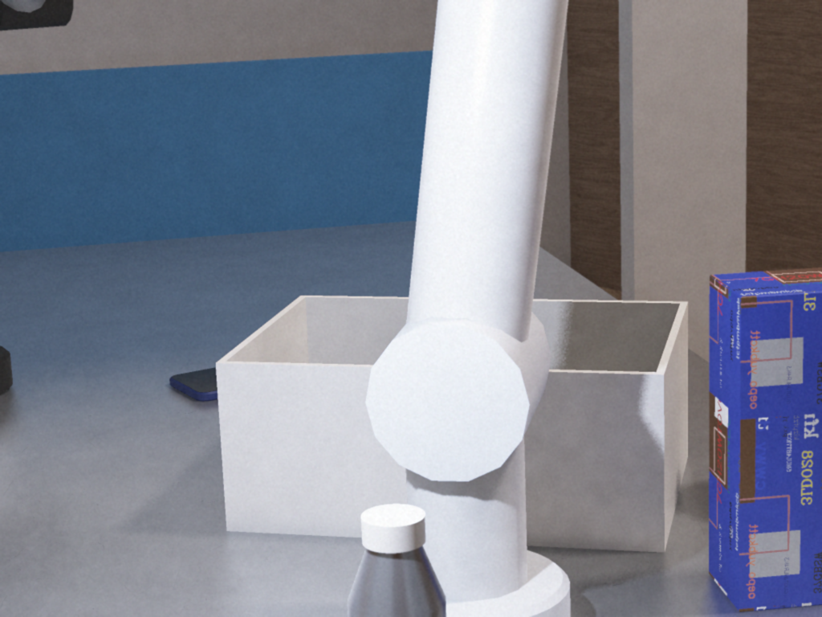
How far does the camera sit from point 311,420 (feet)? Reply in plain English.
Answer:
Point 311,420 lies at roughly 3.8 feet from the camera.
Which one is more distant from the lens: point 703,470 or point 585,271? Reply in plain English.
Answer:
Depth comparison of point 703,470 and point 585,271: the farther is point 585,271.
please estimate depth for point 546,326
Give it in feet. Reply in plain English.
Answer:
Point 546,326 sits 4.3 feet from the camera.
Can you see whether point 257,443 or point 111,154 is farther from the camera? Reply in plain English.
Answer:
Of point 257,443 and point 111,154, the camera is farther from point 111,154.
